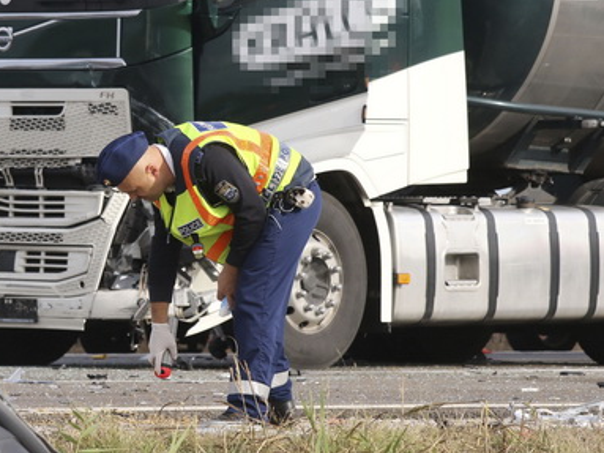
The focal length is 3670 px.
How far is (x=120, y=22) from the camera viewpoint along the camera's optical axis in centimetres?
2187

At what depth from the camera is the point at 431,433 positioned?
12.5m

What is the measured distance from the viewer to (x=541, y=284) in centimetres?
2569

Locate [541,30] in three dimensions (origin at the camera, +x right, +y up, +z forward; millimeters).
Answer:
(1588, 1296, 24353)

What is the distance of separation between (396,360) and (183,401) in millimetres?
12819

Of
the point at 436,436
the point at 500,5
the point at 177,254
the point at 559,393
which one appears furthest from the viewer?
the point at 500,5

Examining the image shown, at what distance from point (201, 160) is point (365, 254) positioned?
30.3ft

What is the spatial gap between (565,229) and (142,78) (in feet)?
16.1

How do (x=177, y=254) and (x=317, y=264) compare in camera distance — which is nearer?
(x=177, y=254)

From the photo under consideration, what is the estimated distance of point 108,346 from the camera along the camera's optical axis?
27.4m

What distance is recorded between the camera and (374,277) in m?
23.7

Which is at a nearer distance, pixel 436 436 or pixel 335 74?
pixel 436 436

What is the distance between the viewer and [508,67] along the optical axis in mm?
24520

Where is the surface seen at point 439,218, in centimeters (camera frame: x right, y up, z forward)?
(92, 5, 2451)

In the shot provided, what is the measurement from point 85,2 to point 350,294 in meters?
2.65

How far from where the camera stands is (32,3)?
2192 cm

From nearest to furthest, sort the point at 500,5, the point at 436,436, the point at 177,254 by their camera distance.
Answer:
the point at 436,436, the point at 177,254, the point at 500,5

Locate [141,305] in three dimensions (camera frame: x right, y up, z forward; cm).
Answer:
(-96, -47, 2184)

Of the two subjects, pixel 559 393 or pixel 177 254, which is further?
pixel 559 393

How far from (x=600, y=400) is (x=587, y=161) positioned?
334 inches

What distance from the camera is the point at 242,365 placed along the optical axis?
1438 cm

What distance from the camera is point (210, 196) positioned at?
1472cm

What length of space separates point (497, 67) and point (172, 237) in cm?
951
